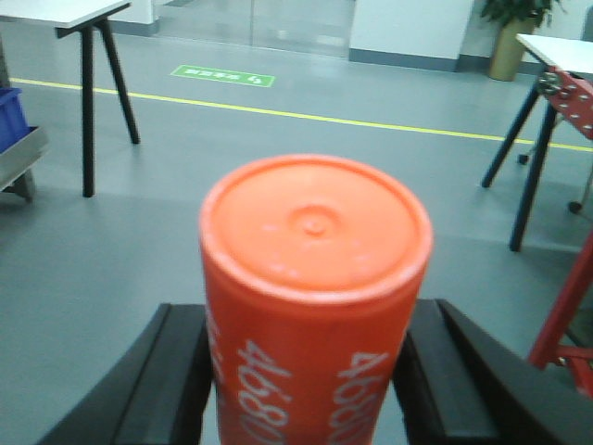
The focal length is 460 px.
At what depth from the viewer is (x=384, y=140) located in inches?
106.83

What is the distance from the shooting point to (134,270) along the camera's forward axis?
1.604m

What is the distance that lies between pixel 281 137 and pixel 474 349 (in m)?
2.584

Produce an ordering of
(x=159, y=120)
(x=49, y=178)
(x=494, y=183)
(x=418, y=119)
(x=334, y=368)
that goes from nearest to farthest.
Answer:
(x=334, y=368) → (x=49, y=178) → (x=494, y=183) → (x=159, y=120) → (x=418, y=119)

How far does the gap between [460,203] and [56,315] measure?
1.722 m

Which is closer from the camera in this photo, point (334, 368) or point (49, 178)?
point (334, 368)

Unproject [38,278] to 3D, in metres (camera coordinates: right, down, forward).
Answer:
(-0.858, 0.239, 1.537)

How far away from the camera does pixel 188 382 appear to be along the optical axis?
83 mm

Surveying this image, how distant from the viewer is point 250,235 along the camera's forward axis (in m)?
0.082

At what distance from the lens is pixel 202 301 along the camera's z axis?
146.0cm

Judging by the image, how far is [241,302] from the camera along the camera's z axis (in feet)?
0.251

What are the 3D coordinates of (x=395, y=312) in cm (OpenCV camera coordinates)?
(1.7, 1.8, 7.8)

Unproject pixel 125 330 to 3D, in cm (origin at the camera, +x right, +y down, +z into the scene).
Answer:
(-51.2, 37.1, 138.3)

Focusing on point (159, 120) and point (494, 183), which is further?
point (159, 120)

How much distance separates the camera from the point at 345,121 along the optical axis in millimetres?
2912

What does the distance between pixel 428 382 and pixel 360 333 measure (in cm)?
1.8

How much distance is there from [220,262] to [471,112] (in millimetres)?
3442

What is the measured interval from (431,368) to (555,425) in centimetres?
2.4

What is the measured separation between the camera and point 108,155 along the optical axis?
2.294 metres

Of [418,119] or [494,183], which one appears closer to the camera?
[494,183]

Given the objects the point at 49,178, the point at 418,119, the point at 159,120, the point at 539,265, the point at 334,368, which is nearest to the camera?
the point at 334,368

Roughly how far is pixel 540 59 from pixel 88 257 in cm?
184.2

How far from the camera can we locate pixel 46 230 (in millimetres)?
1751
